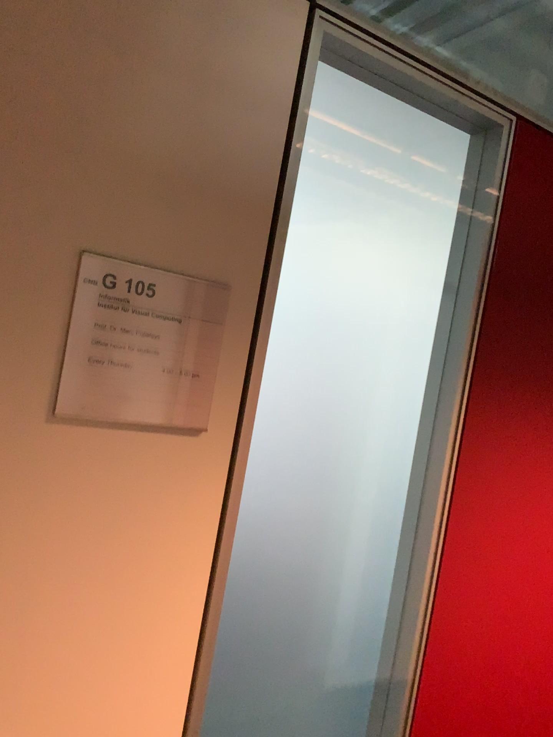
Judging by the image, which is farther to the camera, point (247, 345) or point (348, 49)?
point (348, 49)

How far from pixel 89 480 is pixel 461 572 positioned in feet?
2.56

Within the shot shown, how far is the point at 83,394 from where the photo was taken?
796 mm

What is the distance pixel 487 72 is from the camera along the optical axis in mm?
3268

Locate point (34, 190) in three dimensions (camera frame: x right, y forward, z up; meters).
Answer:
(-0.29, 0.75, 0.21)

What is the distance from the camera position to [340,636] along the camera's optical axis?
1.16 meters

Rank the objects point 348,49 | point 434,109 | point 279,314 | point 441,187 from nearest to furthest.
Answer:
point 348,49 → point 434,109 → point 441,187 → point 279,314

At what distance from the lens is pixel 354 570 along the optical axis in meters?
1.18

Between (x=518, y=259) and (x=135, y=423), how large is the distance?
0.83 metres

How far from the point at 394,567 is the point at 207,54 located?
3.17 feet

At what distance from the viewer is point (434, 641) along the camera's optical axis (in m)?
1.20

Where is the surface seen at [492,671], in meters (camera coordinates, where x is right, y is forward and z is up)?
(0.46, 1.30, -0.65)

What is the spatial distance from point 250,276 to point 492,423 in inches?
24.6

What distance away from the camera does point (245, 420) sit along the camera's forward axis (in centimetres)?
93

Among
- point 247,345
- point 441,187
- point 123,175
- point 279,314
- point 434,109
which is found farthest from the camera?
point 279,314

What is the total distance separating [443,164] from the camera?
1.23 meters

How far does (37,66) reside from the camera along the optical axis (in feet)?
2.43

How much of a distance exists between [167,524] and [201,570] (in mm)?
100

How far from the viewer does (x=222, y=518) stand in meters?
0.90

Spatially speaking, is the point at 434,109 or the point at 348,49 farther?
the point at 434,109

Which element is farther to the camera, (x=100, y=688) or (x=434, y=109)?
(x=434, y=109)

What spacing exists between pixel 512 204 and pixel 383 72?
1.25ft

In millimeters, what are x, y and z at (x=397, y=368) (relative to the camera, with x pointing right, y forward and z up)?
(240, 1212, -16)
